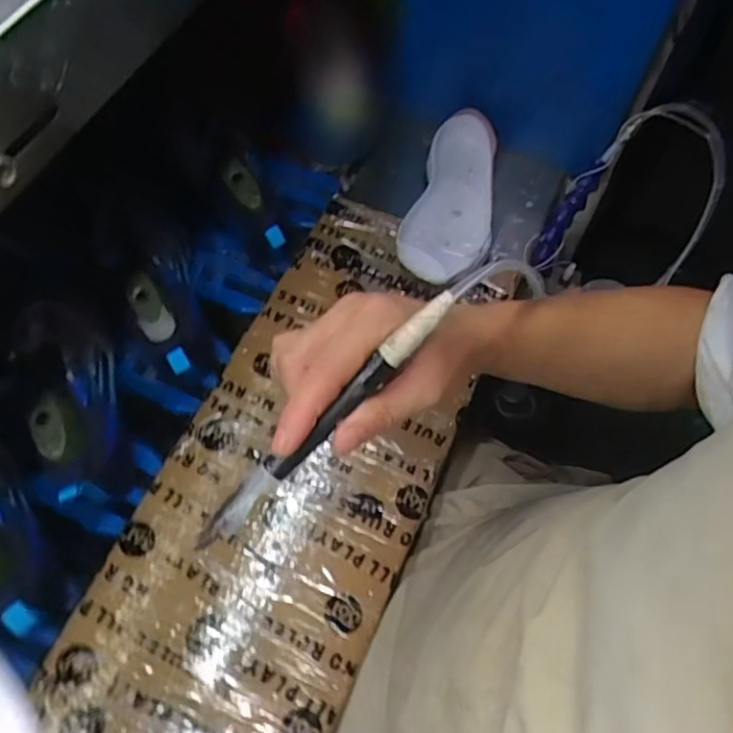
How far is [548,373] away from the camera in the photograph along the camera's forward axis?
421 millimetres

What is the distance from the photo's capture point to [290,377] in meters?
0.330

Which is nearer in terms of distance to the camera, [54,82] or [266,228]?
[54,82]

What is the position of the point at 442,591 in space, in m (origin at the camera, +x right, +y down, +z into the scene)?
(0.057, 0.169, 0.469)

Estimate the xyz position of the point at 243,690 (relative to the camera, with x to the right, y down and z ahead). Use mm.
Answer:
(-100, 262, 506)

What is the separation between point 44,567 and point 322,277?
1.286 ft

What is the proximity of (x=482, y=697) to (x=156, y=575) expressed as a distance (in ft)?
1.050

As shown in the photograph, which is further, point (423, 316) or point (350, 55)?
point (350, 55)

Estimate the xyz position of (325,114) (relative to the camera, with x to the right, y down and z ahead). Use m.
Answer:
(-0.051, -0.310, 0.768)

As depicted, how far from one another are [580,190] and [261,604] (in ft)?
1.659

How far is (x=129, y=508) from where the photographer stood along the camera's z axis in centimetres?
61.6

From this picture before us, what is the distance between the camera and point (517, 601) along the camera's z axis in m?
0.367

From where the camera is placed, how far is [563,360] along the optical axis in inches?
16.33

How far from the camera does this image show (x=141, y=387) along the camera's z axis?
66.6 cm

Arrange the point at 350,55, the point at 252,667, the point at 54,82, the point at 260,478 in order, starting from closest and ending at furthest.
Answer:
the point at 260,478, the point at 54,82, the point at 252,667, the point at 350,55

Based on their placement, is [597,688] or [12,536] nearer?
[597,688]

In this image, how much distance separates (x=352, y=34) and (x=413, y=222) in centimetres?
39.9

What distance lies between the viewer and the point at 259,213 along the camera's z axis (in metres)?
0.692

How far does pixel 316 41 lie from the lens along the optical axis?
36.56 inches

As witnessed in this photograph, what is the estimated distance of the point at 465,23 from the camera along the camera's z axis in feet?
2.964

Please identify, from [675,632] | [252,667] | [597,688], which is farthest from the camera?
[252,667]

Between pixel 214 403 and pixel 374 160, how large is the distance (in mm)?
411

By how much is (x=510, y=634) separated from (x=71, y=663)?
0.368 meters
